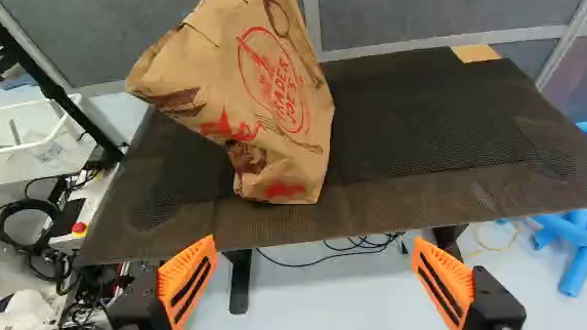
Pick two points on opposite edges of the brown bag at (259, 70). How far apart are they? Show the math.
Actual size ~ 33.5 cm
Opposite edges: (195, 9), (329, 138)
Size in the image = sqrt((329 - 195)**2 + (138 - 9)**2) = 186 px
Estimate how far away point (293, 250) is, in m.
1.131
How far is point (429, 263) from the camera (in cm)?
15.5
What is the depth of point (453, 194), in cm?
47.5
